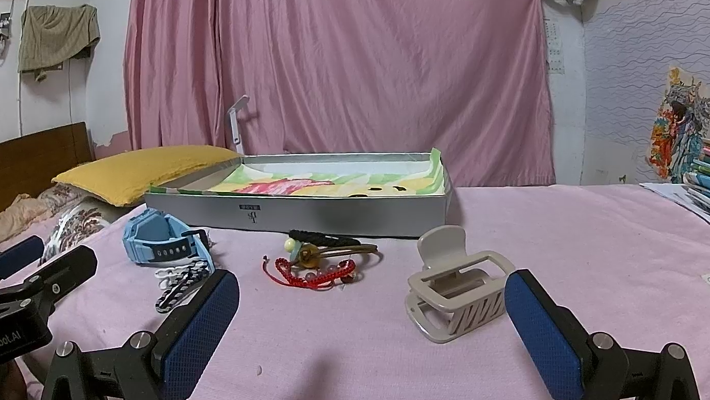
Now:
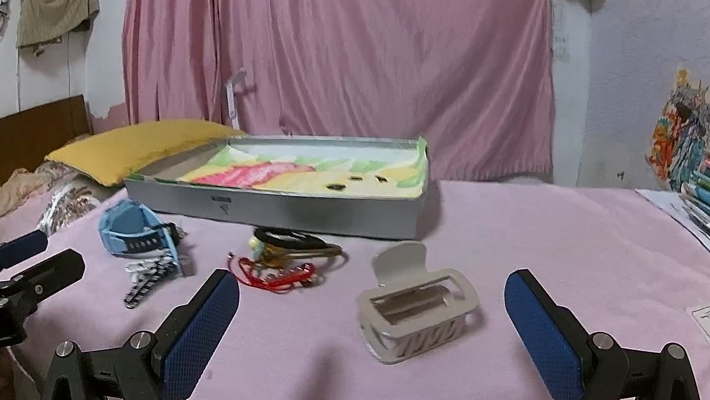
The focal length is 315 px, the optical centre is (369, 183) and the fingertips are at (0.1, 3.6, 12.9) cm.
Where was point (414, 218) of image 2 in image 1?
[442, 216]
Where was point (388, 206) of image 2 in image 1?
[418, 204]
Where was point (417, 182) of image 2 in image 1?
[436, 188]
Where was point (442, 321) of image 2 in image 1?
[491, 293]
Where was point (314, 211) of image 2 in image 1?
[344, 214]
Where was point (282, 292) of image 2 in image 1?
[323, 289]
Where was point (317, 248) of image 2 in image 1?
[353, 246]
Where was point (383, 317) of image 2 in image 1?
[437, 293]
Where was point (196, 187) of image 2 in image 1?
[223, 197]
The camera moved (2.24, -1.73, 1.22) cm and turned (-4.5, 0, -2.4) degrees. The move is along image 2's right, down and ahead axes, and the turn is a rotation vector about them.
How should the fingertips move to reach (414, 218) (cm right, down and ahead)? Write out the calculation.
In image 1: (442, 216)
Lens distortion: small
Without the rotation = (442, 216) rotated by (4.5, 0, 2.4) degrees = (441, 194)
Shift in x = 441 − 414 = 27 px
Pixels from centre = 441 − 369 = 72 px
Depth = (focal length × move right − pixels from centre × move ahead) / shift = (315 × 2.24 − 72 × 1.22) / 27 = (705.6 − 87.84) / 27 = 617.76 / 27 = 22.9 cm
Right of the camera = (x − centre x) × depth / focal length = (414 − 369) × 22.9 / 315 = 3.3 cm
Down from the camera = (y − centre y) × depth / focal length = (218 − 183) × 22.9 / 315 = 2.5 cm
From the fingertips = (right, down, depth) − fingertips = (3.3, 2.5, 22.9) − (0.1, 3.6, 12.9) = (3.2, -1.1, 10.0) cm
Is that point where the fingertips would close? no
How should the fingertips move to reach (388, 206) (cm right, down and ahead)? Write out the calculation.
In image 1: (418, 204)
Lens distortion: small
Without the rotation = (418, 204) rotated by (4.5, 0, 2.4) degrees = (417, 181)
Shift in x = 417 − 388 = 29 px
Pixels from centre = 417 − 369 = 48 px
Depth = (focal length × move right − pixels from centre × move ahead) / shift = (315 × 2.24 − 48 × 1.22) / 29 = (705.6 − 58.56) / 29 = 647.04 / 29 = 22.3 cm
Right of the camera = (x − centre x) × depth / focal length = (388 − 369) × 22.3 / 315 = 1.3 cm
Down from the camera = (y − centre y) × depth / focal length = (206 − 183) × 22.3 / 315 = 1.6 cm
From the fingertips = (right, down, depth) − fingertips = (1.3, 1.6, 22.3) − (0.1, 3.6, 12.9) = (1.2, -2.0, 9.4) cm
Is that point where the fingertips would close? no
